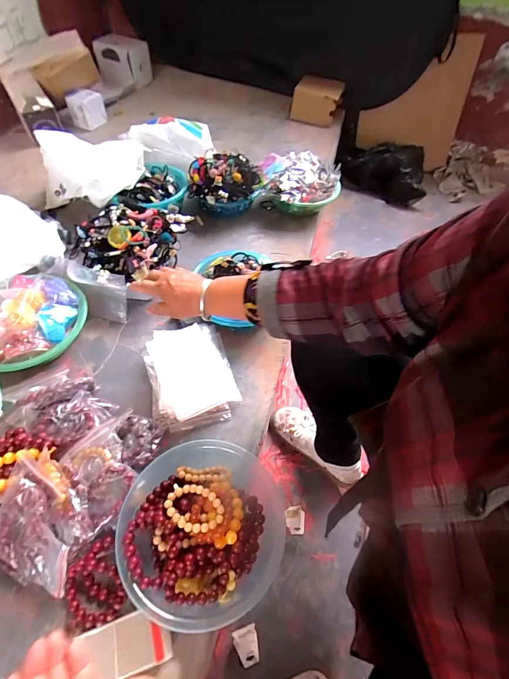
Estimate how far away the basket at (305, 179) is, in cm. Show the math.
Edge pixels: (266, 185), (341, 184)
Real size: about 23.1 cm
Size in the image = sqrt((341 - 266)^2 + (185 - 184)^2) = 75 px
Focal length: about 330 px
Depth = focal length * real size / size in the image = 330 * 23.1 / 75 = 101.6 cm
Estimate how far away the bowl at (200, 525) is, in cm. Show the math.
Edge pixels: (201, 439), (201, 633)
Real size: about 29.2 cm
Size in the image = 633 - 439 = 194 px
Depth = focal length * real size / size in the image = 330 * 29.2 / 194 = 49.7 cm
